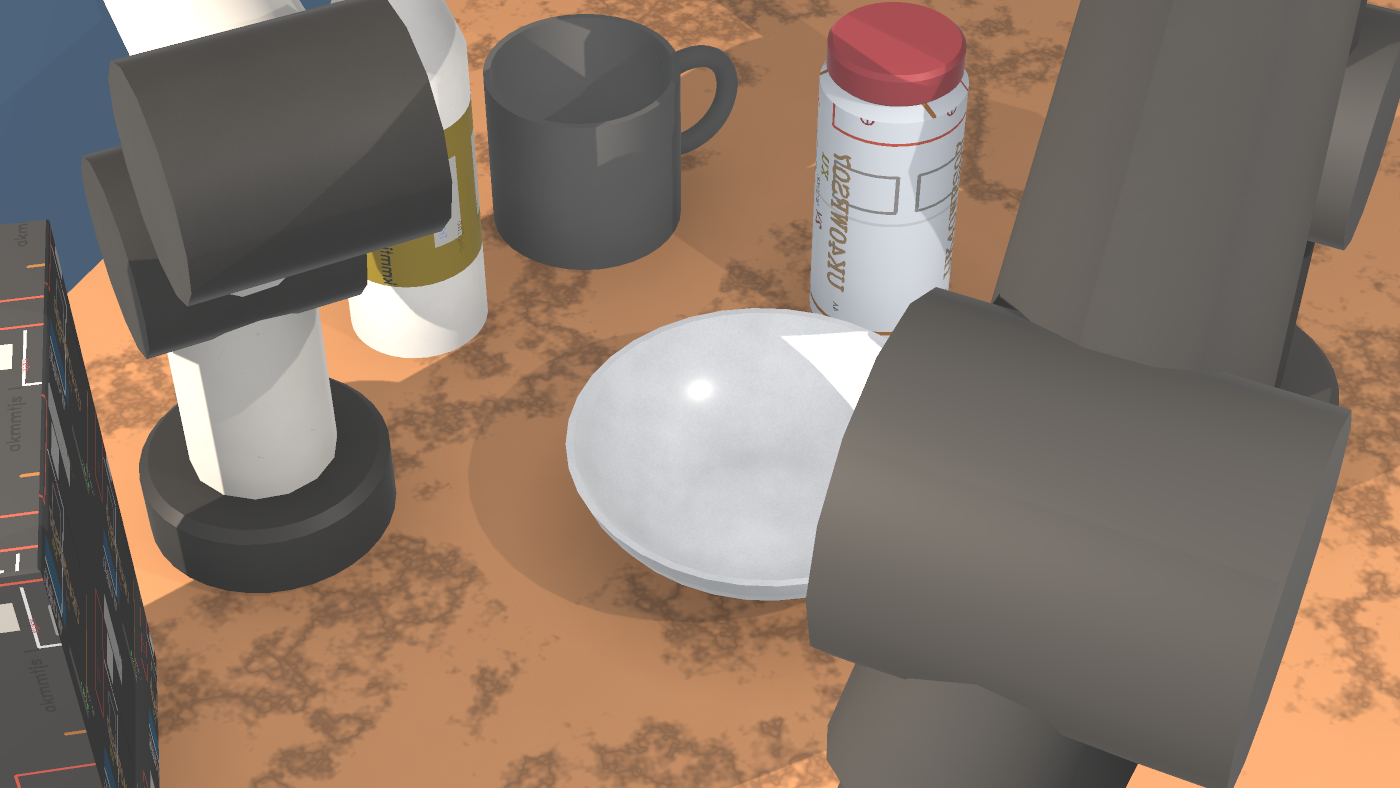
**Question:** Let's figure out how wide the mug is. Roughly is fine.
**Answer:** 9 centimetres

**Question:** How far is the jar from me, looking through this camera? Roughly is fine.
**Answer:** 92 centimetres

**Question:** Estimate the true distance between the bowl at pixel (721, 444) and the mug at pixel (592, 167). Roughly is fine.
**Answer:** 14 centimetres

